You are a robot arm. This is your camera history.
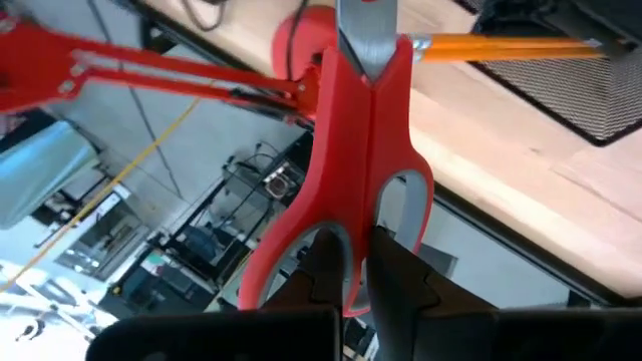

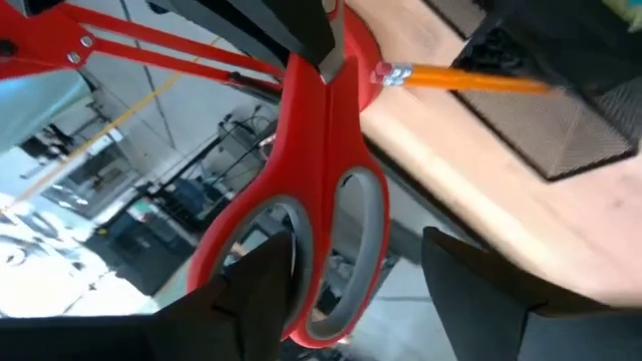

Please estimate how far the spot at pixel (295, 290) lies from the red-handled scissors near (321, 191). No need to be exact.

0.03 metres

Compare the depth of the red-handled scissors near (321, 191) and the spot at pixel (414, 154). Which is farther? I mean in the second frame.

the spot at pixel (414, 154)

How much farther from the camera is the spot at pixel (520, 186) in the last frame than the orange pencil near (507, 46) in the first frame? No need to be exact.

0.20 metres

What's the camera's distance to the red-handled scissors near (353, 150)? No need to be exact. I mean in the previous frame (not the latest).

0.09 metres

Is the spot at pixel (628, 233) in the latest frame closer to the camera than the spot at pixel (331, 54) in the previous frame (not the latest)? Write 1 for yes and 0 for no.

0

